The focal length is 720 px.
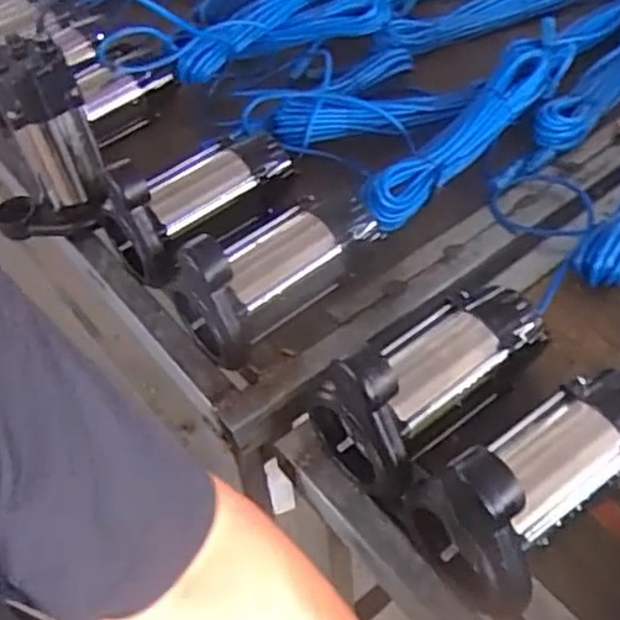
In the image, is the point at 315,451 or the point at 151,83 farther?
the point at 151,83

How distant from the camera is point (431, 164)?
890 millimetres

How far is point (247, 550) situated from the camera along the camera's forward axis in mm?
399

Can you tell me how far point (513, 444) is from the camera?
0.633m

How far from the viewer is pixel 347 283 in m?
0.840

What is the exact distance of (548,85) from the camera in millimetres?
987

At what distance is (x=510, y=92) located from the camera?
0.952 meters

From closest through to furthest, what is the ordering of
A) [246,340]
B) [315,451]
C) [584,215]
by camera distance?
1. [315,451]
2. [246,340]
3. [584,215]

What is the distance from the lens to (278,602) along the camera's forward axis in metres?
0.398

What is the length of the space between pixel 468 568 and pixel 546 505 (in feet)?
0.277

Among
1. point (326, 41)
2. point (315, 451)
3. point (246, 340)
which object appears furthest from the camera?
point (326, 41)

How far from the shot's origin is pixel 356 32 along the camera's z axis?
1.106 meters

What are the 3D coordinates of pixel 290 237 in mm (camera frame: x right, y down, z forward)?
(-22, -81, 798)

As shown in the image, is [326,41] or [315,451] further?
[326,41]

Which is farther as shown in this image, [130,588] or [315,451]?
[315,451]

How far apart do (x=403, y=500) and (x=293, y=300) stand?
9.78 inches

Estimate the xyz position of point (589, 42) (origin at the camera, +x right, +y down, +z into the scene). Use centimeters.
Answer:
(41.8, -40.0, 107.1)

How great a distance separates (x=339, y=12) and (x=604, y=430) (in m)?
0.775

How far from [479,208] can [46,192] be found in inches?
21.64

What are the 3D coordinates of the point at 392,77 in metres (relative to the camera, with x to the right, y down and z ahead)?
(0.124, -0.353, 1.078)

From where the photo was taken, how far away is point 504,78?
0.959 meters

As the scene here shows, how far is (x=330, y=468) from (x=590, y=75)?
703 mm

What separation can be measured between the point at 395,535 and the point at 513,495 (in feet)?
0.584
